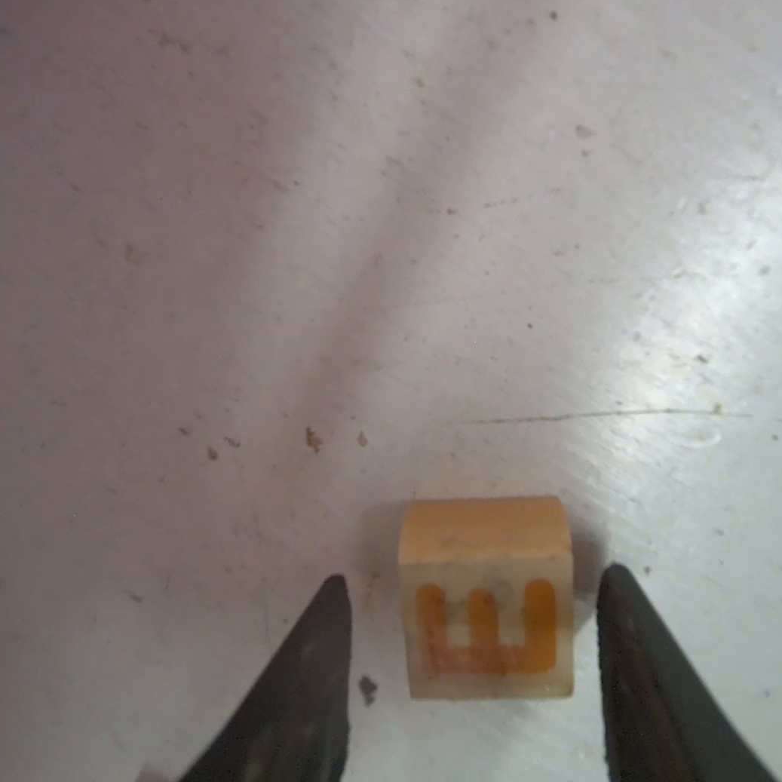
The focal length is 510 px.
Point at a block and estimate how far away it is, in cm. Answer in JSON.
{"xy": [485, 553], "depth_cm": 8.5}
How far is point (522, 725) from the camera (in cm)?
11.0
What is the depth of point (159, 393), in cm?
9.7
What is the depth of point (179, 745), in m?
0.117
